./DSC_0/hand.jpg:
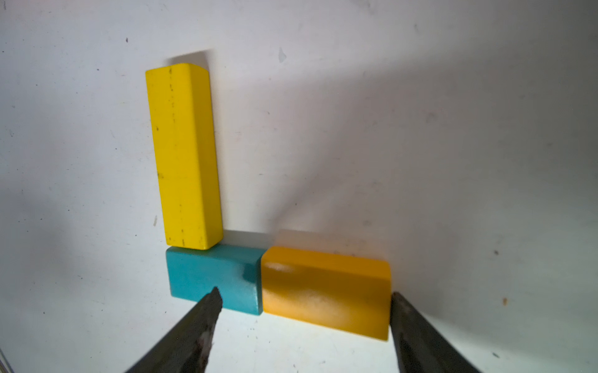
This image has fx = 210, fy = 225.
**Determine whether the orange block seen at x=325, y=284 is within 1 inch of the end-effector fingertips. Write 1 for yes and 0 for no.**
1

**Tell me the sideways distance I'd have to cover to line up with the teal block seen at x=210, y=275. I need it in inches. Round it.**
left 2 inches

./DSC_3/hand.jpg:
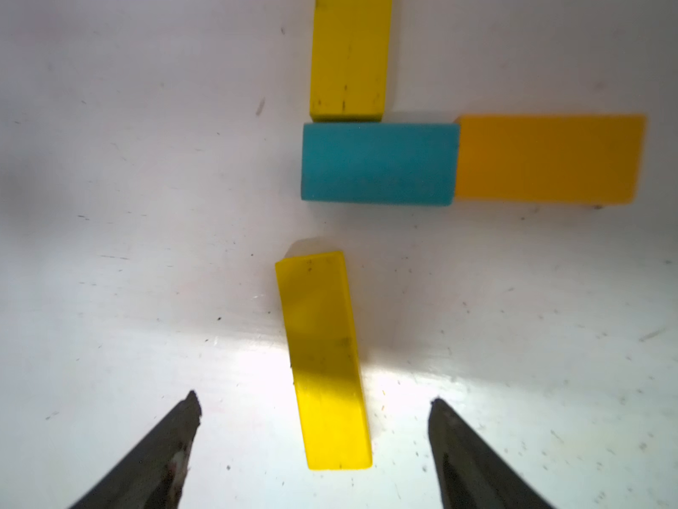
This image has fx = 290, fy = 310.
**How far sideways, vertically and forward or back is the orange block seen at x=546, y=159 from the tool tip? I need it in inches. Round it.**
right 3 inches, up 3 inches and forward 2 inches

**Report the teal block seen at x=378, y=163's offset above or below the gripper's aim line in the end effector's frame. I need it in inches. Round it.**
up 3 inches

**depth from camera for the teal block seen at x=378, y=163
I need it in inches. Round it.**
4 inches

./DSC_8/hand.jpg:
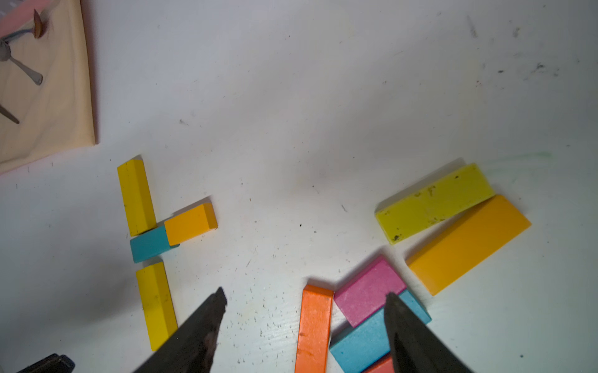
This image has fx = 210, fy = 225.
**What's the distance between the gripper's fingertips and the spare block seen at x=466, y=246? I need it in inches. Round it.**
6 inches

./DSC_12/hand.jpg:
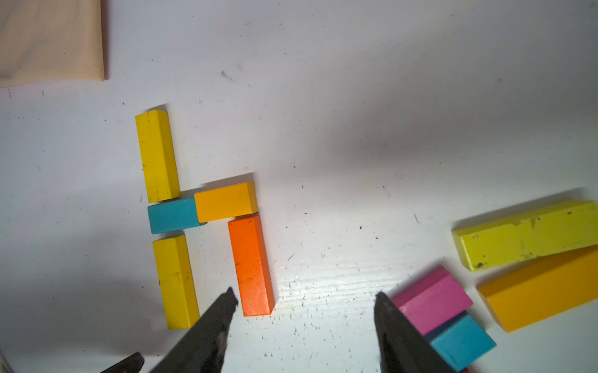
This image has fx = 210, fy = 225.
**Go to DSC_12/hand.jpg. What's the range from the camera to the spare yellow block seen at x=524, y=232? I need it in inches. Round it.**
6 inches

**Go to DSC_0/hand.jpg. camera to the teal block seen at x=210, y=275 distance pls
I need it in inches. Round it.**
5 inches

